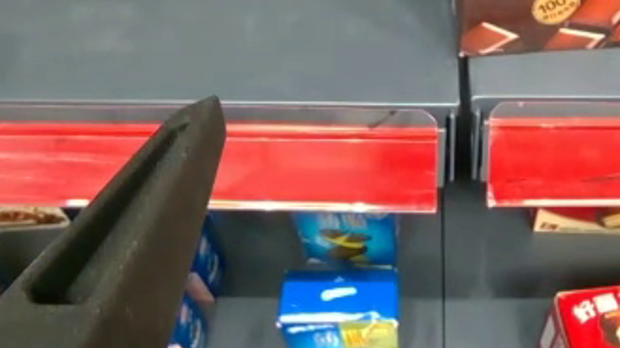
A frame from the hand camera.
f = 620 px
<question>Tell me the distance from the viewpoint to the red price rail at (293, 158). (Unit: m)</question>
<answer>0.286</answer>
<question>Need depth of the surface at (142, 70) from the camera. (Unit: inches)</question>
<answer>11.8</answer>
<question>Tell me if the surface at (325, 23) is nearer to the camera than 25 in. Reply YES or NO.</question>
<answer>YES</answer>
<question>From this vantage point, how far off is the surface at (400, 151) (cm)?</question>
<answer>27.8</answer>
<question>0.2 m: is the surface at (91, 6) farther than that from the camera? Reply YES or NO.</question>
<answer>YES</answer>
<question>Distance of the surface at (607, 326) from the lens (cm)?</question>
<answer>52.9</answer>
